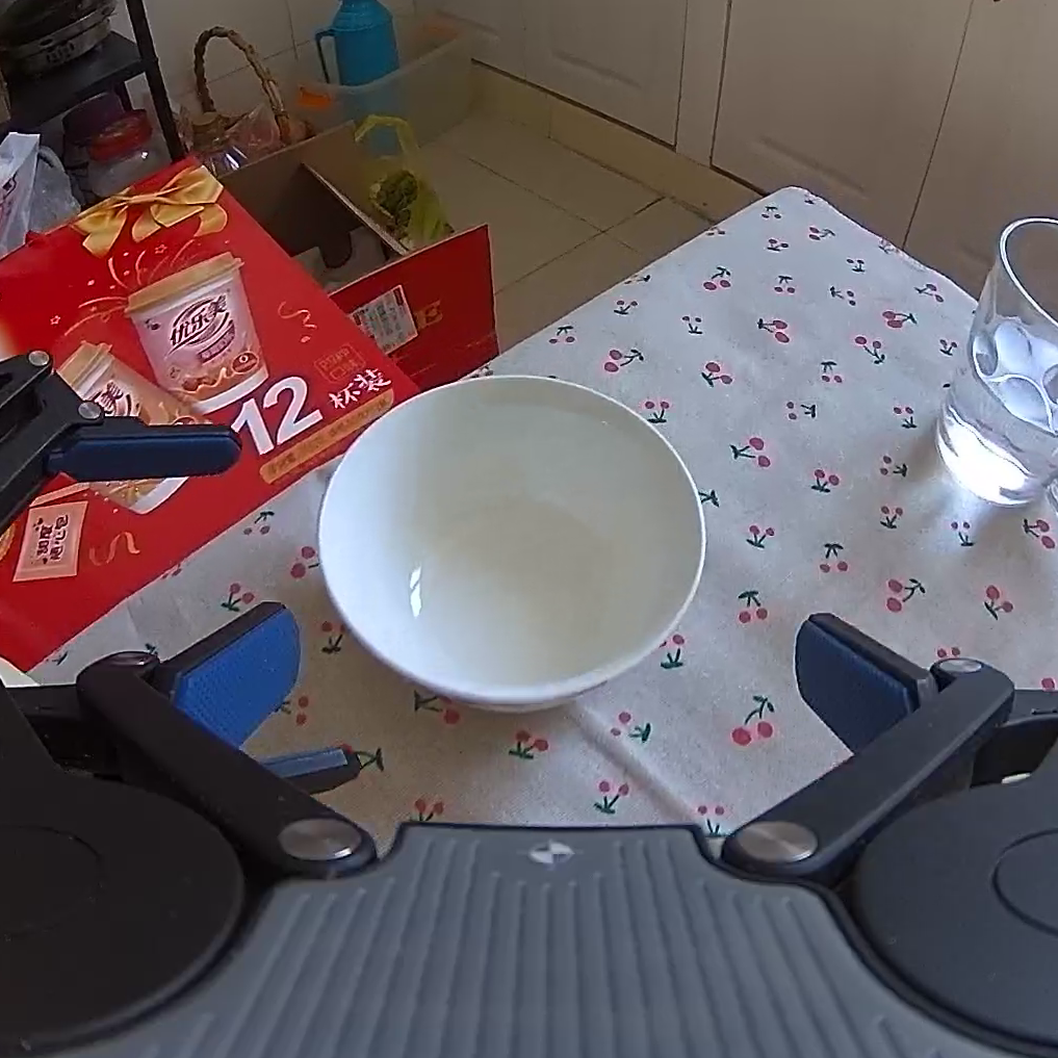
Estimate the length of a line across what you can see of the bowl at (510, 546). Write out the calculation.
Actual size ≈ 11.0 cm
Opposite edges: (344, 623), (677, 456)
Size in the image = √((677 − 344)² + (623 − 456)²) = 373 px
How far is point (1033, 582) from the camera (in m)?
0.263
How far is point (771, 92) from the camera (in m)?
1.094
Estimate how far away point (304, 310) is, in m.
0.398
